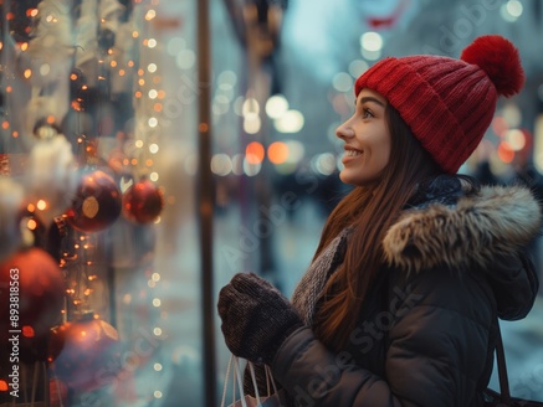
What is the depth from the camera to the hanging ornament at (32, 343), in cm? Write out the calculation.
Edge pixels: (28, 325), (28, 362)
Physical size across the line of sight: about 13.0 cm
Size in the image = 362 - 325 = 37 px
Focal length: about 670 px
Depth = focal length * physical size / size in the image = 670 * 13.0 / 37 = 235.4 cm
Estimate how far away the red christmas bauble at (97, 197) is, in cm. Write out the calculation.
Edge pixels: (94, 170), (94, 231)
Physical size across the line of sight: about 24.1 cm
Size in the image = 231 - 170 = 61 px
Depth = focal length * physical size / size in the image = 670 * 24.1 / 61 = 264.7 cm
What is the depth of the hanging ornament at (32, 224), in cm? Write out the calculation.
Edge pixels: (32, 205), (32, 247)
Physical size across the line of sight: about 14.5 cm
Size in the image = 247 - 205 = 42 px
Depth = focal length * physical size / size in the image = 670 * 14.5 / 42 = 231.3 cm
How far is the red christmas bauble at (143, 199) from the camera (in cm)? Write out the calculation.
Edge pixels: (144, 178), (143, 224)
Physical size across the line of sight: about 22.3 cm
Size in the image = sqrt((144 - 143)^2 + (224 - 178)^2) = 46 px
Depth = focal length * physical size / size in the image = 670 * 22.3 / 46 = 324.8 cm
